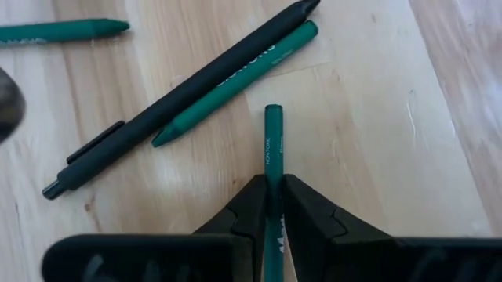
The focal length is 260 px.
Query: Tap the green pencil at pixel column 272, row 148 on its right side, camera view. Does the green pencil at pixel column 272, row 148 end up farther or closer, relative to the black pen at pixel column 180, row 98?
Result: Closer.
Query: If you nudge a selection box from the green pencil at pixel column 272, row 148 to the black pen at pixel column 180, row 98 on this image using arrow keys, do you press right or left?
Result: Left.
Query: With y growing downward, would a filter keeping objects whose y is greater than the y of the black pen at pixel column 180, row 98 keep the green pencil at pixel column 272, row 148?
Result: Yes.
